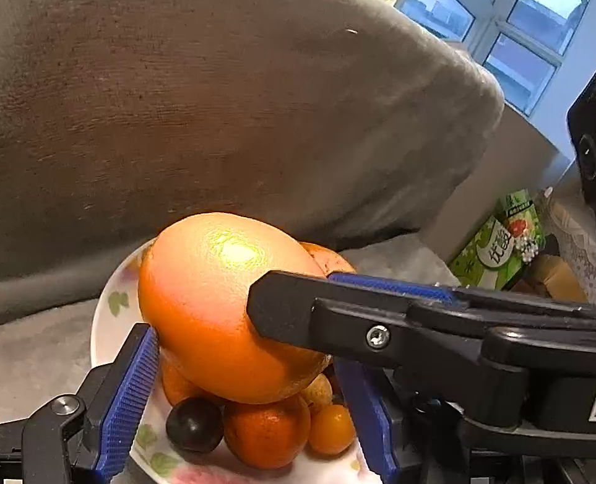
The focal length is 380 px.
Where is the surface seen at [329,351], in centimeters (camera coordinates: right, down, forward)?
(0.8, 2.6, 8.8)

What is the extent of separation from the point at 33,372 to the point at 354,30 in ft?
0.754

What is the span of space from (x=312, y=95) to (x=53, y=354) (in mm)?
185

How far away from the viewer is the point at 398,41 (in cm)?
19.4

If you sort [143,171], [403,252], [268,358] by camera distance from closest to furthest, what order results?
1. [268,358]
2. [143,171]
3. [403,252]

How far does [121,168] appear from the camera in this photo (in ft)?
0.475

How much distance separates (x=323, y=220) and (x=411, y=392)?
19.9cm

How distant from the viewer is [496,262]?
0.670m

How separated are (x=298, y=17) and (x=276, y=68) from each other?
0.085ft

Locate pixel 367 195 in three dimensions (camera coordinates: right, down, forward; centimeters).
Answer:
(5.5, -3.6, 29.1)

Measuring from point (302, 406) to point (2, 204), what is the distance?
5.88 inches

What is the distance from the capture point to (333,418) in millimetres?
167

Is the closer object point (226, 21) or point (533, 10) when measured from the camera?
point (226, 21)

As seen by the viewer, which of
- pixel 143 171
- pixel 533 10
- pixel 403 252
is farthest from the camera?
pixel 533 10

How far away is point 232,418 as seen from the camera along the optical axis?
0.145 m

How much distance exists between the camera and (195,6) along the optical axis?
4.47 inches

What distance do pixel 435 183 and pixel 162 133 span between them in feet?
0.920

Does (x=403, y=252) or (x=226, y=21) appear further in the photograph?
(x=403, y=252)

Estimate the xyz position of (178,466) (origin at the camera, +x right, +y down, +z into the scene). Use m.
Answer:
(-0.044, 0.088, 0.125)

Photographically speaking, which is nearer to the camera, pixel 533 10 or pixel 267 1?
pixel 267 1

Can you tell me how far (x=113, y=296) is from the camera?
6.36 inches

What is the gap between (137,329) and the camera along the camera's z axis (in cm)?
10.5

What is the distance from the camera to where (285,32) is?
147 mm
